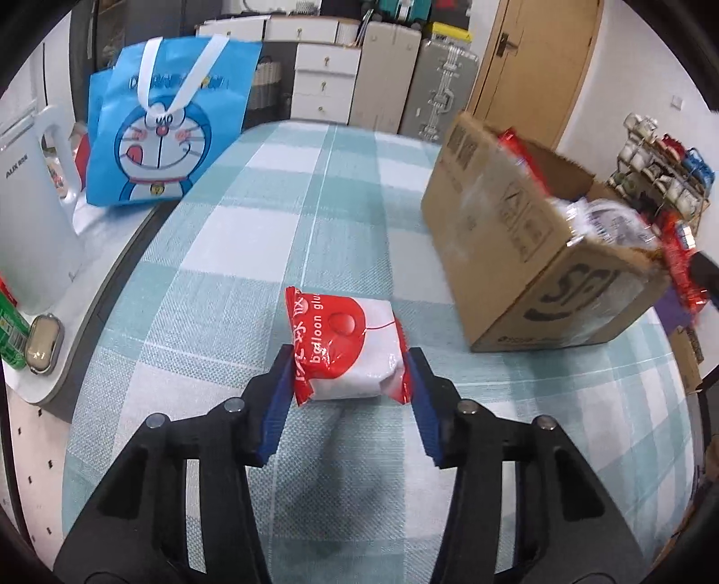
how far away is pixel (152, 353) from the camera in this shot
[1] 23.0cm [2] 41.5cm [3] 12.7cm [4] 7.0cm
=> 3
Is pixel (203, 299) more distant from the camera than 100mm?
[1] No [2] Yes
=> 2
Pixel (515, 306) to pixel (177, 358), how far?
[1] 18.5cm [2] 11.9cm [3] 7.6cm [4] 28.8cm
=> 1
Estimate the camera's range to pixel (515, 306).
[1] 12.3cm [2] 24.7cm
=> 1
